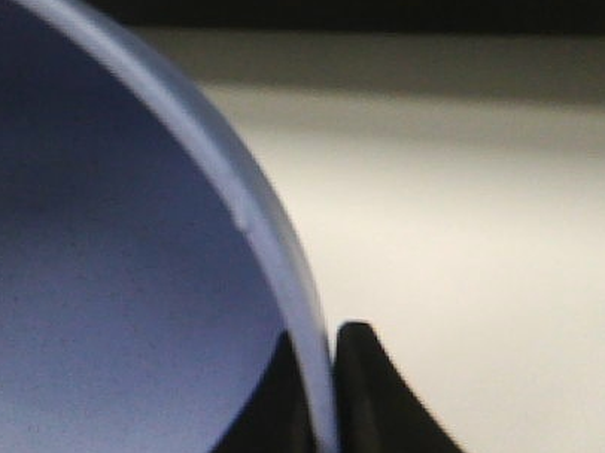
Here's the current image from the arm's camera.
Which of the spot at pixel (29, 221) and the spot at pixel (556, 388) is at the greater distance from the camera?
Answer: The spot at pixel (556, 388)
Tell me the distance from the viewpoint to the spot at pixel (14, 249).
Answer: 150mm
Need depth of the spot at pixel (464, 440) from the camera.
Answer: 369mm
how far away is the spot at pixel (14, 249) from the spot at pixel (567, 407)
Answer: 279mm
